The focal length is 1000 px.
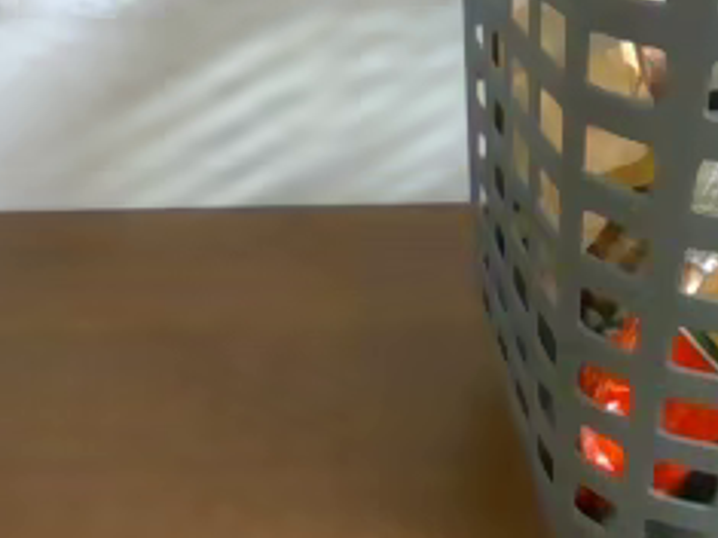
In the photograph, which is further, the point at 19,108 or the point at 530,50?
the point at 19,108

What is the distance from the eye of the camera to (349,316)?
0.504m

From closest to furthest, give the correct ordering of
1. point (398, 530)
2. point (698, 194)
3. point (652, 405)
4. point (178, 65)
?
1. point (698, 194)
2. point (652, 405)
3. point (398, 530)
4. point (178, 65)

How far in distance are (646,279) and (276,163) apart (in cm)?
39.5

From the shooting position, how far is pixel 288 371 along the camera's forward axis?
1.505 ft

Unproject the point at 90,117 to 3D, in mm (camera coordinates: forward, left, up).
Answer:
(594, 159, 89)

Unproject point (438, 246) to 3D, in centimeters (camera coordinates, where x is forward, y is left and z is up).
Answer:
(58.0, -4.6, 1.3)

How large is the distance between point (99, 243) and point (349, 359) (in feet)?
0.621

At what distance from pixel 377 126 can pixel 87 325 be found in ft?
0.724

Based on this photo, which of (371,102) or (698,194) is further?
(371,102)

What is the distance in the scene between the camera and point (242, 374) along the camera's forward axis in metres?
0.455

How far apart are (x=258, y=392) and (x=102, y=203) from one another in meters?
0.229

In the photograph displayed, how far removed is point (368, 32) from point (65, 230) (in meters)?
0.212

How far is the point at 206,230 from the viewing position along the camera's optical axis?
59.1 centimetres

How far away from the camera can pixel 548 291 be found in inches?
11.69

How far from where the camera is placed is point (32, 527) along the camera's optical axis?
0.361m

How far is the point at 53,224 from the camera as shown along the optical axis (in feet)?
1.952

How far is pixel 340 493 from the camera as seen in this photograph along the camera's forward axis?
0.381 meters

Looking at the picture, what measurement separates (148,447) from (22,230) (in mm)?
233

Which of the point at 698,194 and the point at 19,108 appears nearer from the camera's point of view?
the point at 698,194

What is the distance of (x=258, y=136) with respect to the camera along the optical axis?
60.8 cm

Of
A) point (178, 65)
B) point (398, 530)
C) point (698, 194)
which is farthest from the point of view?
point (178, 65)

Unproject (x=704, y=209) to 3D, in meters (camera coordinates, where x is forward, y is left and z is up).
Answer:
(0.234, -0.081, 0.014)
